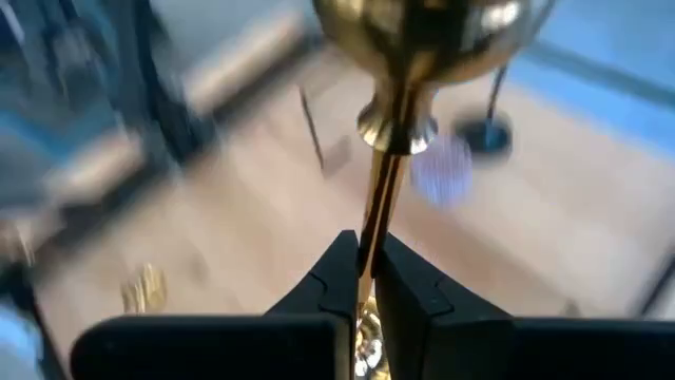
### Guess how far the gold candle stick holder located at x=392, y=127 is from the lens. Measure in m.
0.075m

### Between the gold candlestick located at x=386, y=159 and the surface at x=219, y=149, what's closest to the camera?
the gold candlestick located at x=386, y=159

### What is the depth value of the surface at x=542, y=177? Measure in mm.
523mm

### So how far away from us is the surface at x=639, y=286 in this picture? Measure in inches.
17.0in

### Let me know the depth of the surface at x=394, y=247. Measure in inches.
3.6in

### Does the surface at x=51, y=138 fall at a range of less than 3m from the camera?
yes

